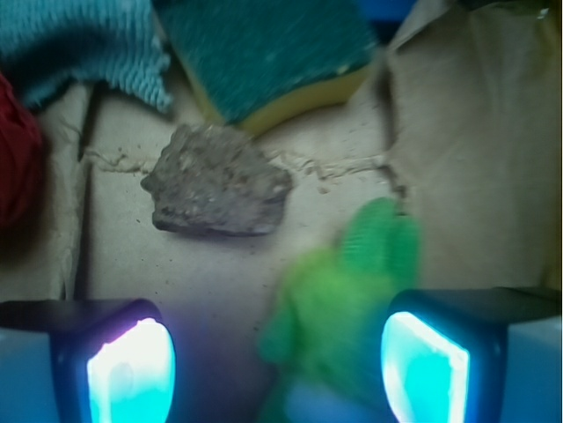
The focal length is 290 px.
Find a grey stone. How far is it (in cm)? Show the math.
Location: (212, 182)
Edges: (214, 231), (219, 126)
Size in pixels = √((219 - 214)² + (231 - 126)²) = 105 px
Physical size ≈ 2.9 cm
Depth = focal length · physical size / size in pixels = 290 · 2.9 / 105 = 8.0 cm
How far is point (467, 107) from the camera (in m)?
0.112
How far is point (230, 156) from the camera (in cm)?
7.9
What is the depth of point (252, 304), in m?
0.094
